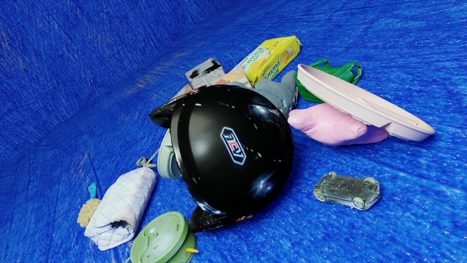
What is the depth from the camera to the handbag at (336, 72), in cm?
78.6
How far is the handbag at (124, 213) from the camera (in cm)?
80.2
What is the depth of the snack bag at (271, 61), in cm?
107.6
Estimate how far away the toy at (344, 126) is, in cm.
57.0
